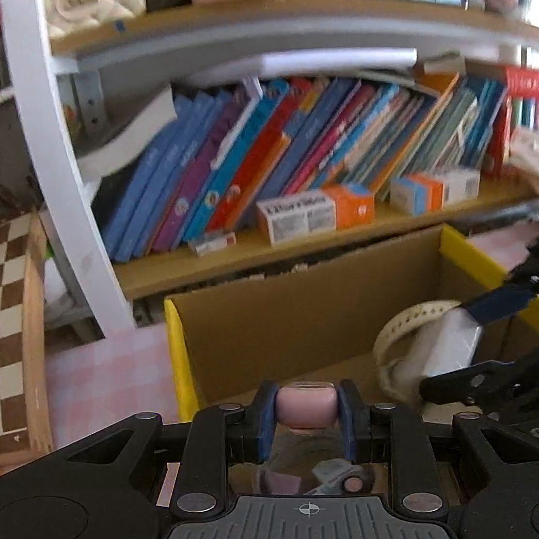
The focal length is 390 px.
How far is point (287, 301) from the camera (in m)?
0.29
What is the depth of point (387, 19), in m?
0.42
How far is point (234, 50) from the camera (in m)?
0.50
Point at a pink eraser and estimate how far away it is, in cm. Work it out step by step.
Position in the image: (306, 403)
Edges: (307, 381), (307, 429)
Apparent size = 429 - 381 = 48 px
Real size ≈ 1.5 cm
Depth = focal length × real size / apparent size = 390 × 1.5 / 48 = 12.2 cm
